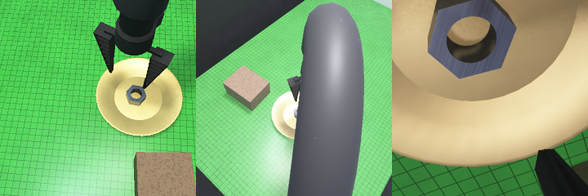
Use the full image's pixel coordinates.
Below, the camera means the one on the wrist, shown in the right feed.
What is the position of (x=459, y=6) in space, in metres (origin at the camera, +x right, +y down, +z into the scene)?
(-0.014, -0.042, 0.147)

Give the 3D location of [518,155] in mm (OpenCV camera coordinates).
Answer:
(18, 36, 213)

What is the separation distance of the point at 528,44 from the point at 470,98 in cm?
4.7

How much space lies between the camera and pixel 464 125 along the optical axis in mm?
205

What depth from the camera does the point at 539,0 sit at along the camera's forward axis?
6.83 inches

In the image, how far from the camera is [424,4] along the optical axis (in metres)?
0.164

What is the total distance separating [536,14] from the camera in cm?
17.8

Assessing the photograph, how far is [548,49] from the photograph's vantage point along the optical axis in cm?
19.1

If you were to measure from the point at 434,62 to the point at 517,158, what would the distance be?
82 mm

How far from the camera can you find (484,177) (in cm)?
24.9

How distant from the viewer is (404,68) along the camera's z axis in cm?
18.2

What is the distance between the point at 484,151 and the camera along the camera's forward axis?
8.27 inches

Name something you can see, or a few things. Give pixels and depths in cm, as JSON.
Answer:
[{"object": "plate", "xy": [494, 113], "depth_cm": 20.6}, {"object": "nut", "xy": [479, 52], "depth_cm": 17.2}]
